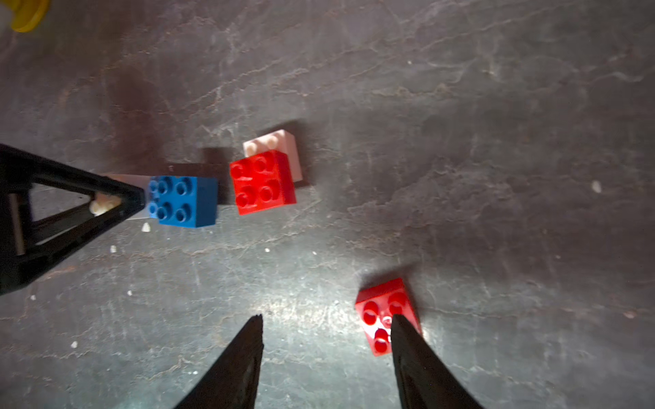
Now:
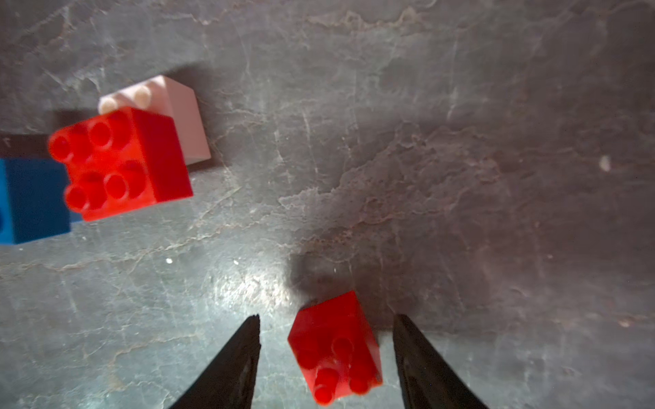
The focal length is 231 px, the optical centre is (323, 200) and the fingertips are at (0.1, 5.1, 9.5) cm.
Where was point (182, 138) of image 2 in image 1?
[291, 167]
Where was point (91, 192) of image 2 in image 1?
[250, 197]
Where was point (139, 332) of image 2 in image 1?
[240, 302]
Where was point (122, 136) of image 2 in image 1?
[270, 166]
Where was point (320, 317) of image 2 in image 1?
[376, 295]
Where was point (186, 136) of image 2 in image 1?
[292, 166]
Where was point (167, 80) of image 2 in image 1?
[285, 132]
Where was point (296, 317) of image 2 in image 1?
[358, 294]
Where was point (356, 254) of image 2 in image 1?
[403, 250]
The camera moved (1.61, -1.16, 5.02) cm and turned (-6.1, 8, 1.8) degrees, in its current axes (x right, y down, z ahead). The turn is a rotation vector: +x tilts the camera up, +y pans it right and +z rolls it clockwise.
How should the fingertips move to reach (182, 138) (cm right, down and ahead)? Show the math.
Same point in image 1: (291, 167)
Lens distortion: small
With the camera's turn undone = (291, 167) rotated by (6.1, -8, -1.8) degrees = (255, 142)
Disparity in x = 255 - 182 = 73 px
Pixels from centre = 255 - 323 = -68 px
Depth = (focal length · move right - pixels from centre · move ahead) / disparity = (231 · 1.61 - (-68) · 5.02) / 73 = (371.91 - (-341.36)) / 73 = 713.27 / 73 = 9.8 cm
Right of the camera ≈ -6.0 cm
Down from the camera ≈ -2.4 cm
From the fingertips = (right, down, depth) - fingertips = (-6.0, -2.4, 9.8) - (0.1, 5.1, 9.5) = (-6.1, -7.5, 0.3) cm
Between the fingers? no
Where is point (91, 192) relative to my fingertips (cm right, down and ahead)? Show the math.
Same point in image 1: (250, 197)
Lens distortion: small
With the camera's turn undone = (250, 197) rotated by (6.1, -8, -1.8) degrees = (212, 174)
Disparity in x = 212 - 91 = 121 px
Pixels from centre = 212 - 323 = -111 px
Depth = (focal length · move right - pixels from centre · move ahead) / disparity = (231 · 1.61 - (-111) · 5.02) / 121 = (371.91 - (-557.22)) / 121 = 929.13 / 121 = 7.7 cm
Right of the camera = (x - centre x) · depth / focal length = (91 - 323) · 7.7 / 231 = -7.7 cm
Down from the camera = (y - centre y) · depth / focal length = (192 - 200) · 7.7 / 231 = -0.3 cm
From the fingertips = (right, down, depth) - fingertips = (-7.7, -0.3, 7.7) - (0.1, 5.1, 9.5) = (-7.8, -5.4, -1.8) cm
Between the fingers? no
